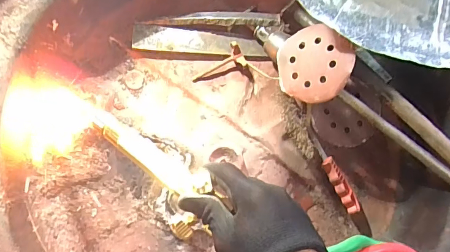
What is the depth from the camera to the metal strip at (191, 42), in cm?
62.5
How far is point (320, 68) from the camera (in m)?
0.564
